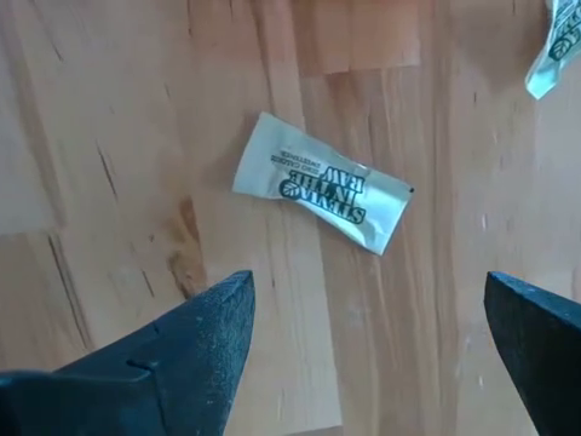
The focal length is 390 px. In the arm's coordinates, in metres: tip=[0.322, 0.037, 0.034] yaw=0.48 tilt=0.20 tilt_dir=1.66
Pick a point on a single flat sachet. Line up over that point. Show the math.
Single flat sachet: pixel (321, 182)
Going straight down, the gripper lands at: (357, 249)
Gap right in the picture ≈ -0.013 m
Gap up in the picture ≈ 0.026 m
Picture right, in the arm's axes = (cos(yaw), sin(yaw)) = (cos(0.48), sin(0.48)) = (0.887, 0.462)
Picture up, in the arm's axes = (-sin(yaw), cos(yaw)) = (-0.462, 0.887)
Move = gap right * picture right + gap up * picture up = -0.013 * (0.887, 0.462) + 0.026 * (-0.462, 0.887) = (-0.024, 0.017) m
Goal = tip + move = (0.322, 0.037) + (-0.024, 0.017) = (0.298, 0.054) m
Distance to move = sqrt((-0.024)^2 + 0.017^2) = 0.029 m
Lined up before moving (within 0.02 m)? 0.029 >= 0.02, so no
